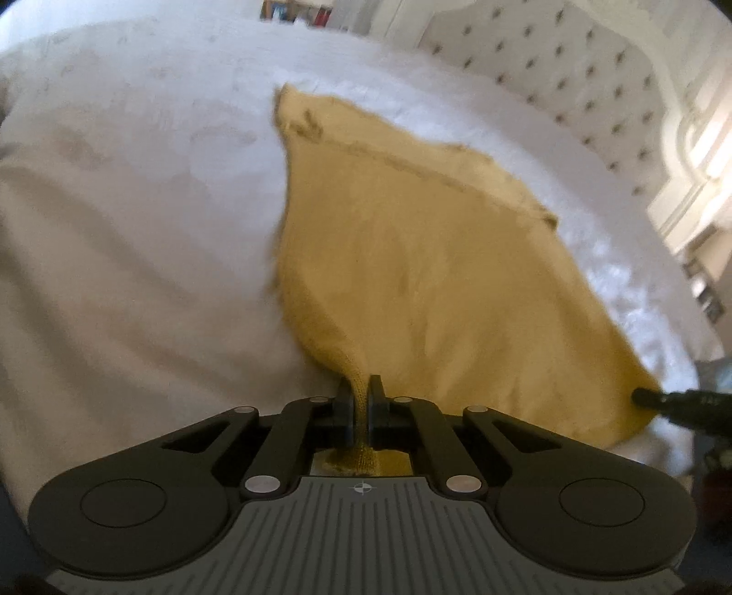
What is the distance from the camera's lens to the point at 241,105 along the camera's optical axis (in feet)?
1.082

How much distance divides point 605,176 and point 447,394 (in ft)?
4.231

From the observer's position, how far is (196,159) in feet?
0.776

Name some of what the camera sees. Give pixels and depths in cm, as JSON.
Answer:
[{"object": "mustard-yellow knitted garment", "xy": [403, 256], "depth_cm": 23.8}, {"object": "tufted white headboard", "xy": [572, 60], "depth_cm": 92.2}, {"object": "white bedspread", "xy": [137, 206], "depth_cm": 18.3}]

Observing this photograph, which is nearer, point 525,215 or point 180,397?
point 180,397

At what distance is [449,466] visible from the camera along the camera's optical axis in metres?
0.068

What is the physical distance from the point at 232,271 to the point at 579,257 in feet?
1.660

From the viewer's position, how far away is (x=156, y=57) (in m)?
0.345

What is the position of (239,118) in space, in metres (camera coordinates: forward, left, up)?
(0.308, 0.134, 0.203)

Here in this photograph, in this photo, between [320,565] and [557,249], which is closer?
[320,565]

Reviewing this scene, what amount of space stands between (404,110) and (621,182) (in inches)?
44.30

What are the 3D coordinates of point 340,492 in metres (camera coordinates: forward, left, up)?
(0.061, 0.005, -0.036)

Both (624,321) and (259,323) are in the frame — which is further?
(624,321)

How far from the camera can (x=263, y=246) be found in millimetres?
209

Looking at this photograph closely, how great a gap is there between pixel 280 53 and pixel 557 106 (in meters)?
1.155

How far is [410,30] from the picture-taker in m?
1.173

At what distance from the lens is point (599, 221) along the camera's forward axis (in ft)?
2.212

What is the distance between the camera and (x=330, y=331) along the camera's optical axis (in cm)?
17.4
